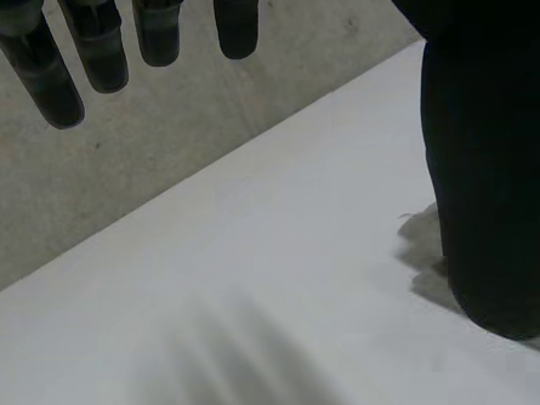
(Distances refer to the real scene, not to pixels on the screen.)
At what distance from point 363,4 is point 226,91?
25.9 centimetres

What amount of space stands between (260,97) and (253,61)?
52mm

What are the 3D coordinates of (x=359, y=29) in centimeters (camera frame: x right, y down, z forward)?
(13.9, -26.7, 76.4)

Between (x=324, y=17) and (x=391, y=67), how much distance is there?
12.7 centimetres

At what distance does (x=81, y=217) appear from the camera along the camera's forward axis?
64.3 cm

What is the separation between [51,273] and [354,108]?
45.9 cm

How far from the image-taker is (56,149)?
0.612m

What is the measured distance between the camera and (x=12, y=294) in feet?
1.939

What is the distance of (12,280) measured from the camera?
24.31 inches

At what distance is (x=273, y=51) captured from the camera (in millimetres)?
712

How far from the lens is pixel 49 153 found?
24.01 inches

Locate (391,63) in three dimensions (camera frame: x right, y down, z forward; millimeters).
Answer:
(188, -215, 766)

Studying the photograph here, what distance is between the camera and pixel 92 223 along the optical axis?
25.55 inches

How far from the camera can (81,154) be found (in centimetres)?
62.7

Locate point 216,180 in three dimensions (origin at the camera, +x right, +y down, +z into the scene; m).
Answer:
(-0.072, -0.029, 0.644)

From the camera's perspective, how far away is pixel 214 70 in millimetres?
681

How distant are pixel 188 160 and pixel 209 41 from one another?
165 millimetres

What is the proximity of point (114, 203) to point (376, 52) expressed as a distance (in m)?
0.472
